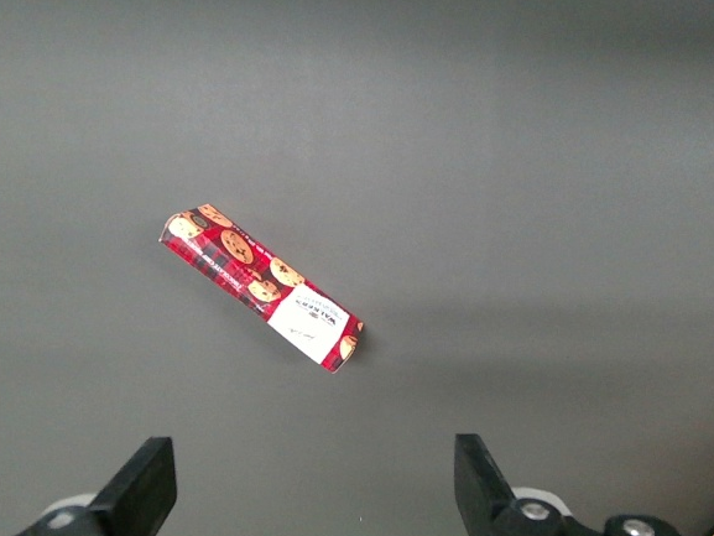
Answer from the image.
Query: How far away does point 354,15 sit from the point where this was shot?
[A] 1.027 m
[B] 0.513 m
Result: [B] 0.513 m
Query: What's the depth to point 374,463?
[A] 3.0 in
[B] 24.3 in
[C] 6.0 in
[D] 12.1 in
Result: [B] 24.3 in
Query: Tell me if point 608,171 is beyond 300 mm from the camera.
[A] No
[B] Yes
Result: [B] Yes
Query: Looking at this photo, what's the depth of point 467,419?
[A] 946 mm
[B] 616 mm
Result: [B] 616 mm
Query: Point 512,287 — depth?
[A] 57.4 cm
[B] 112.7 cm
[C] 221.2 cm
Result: [A] 57.4 cm
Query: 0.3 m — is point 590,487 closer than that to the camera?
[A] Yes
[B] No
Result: [B] No
